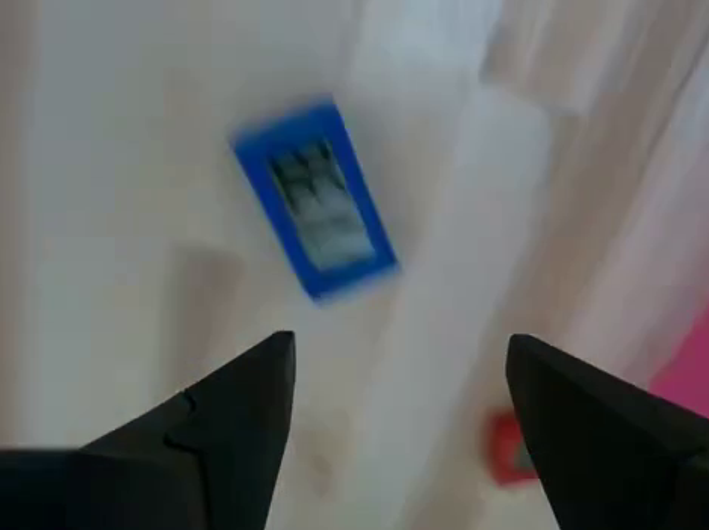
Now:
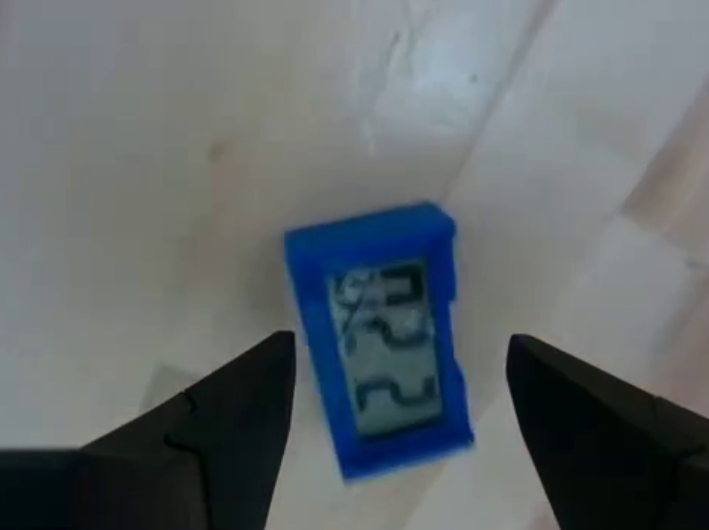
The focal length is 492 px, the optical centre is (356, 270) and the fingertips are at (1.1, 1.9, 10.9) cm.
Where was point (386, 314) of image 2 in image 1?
[313, 181]
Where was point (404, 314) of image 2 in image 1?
[325, 180]
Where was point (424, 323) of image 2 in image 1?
[342, 187]
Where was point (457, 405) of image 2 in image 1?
[384, 247]
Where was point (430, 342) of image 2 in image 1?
[351, 201]
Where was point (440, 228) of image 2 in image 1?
[332, 116]
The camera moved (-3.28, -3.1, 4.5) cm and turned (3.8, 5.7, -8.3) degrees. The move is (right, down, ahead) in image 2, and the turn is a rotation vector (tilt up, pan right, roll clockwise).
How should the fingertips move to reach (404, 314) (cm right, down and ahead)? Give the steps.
Same point in image 1: (325, 180)
Lens distortion: small
Corrected for the turn = (325, 180) rotated by (-3.8, -5.7, 8.3) degrees = (287, 205)
Disparity in x = 287 − 404 = -117 px
Pixels from centre = 287 − 356 = -69 px
Depth = (focal length × move right − pixels from centre × move ahead) ÷ disparity = (492 × (-3.28) − (-69) × 4.5) ÷ (-117) = (-1613.76 − (-310.5)) ÷ (-117) = -1303.26 ÷ (-117) = 11.1 cm
Right of the camera = (x − centre x) × depth ÷ focal length = (404 − 356) × 11.1 ÷ 492 = 1.1 cm
Down from the camera = (y − centre y) × depth ÷ focal length = (314 − 270) × 11.1 ÷ 492 = 1.0 cm
Offset = (right, down, depth) − fingertips = (1.1, 1.0, 11.1) − (1.1, 1.9, 10.9) = (0.0, -0.9, 0.2) cm
Between the fingers? yes
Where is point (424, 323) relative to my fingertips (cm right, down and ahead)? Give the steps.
Same point in image 1: (342, 187)
Lens distortion: small
Corrected for the turn = (342, 187) rotated by (-3.8, -5.7, 8.3) degrees = (303, 215)
Disparity in x = 303 − 424 = -121 px
Pixels from centre = 303 − 356 = -53 px
Depth = (focal length × move right − pixels from centre × move ahead) ÷ disparity = (492 × (-3.28) − (-53) × 4.5) ÷ (-121) = (-1613.76 − (-238.5)) ÷ (-121) = -1375.26 ÷ (-121) = 11.4 cm
Right of the camera = (x − centre x) × depth ÷ focal length = (424 − 356) × 11.4 ÷ 492 = 1.6 cm
Down from the camera = (y − centre y) × depth ÷ focal length = (323 − 270) × 11.4 ÷ 492 = 1.2 cm
Offset = (right, down, depth) − fingertips = (1.6, 1.2, 11.4) − (1.1, 1.9, 10.9) = (0.5, -0.7, 0.5) cm
Between the fingers? maybe
